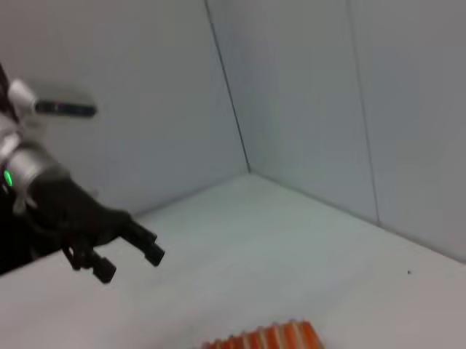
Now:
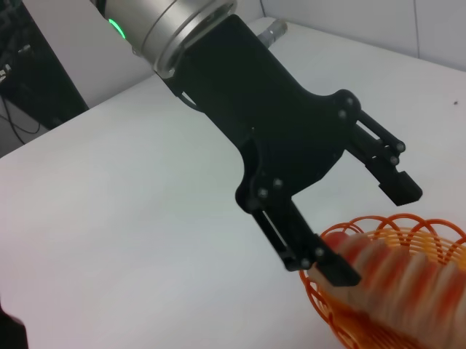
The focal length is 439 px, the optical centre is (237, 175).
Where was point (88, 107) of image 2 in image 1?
hidden
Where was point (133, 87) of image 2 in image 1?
hidden
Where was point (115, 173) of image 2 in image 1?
[102, 326]
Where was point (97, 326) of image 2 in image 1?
out of view
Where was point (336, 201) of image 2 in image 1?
out of view
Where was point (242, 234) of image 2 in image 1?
out of view
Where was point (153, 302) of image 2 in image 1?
out of view
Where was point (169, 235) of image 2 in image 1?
out of view
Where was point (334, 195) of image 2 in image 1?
out of view
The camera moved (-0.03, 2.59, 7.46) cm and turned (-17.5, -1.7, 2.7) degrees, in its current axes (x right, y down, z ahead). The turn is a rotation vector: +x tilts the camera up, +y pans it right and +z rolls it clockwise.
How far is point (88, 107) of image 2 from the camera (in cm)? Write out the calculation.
In image 1: hidden, so can't triangulate
Estimated depth ≈ 88.3 cm
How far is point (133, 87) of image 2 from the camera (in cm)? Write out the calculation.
In image 1: hidden, so can't triangulate
Estimated depth ≈ 87.7 cm
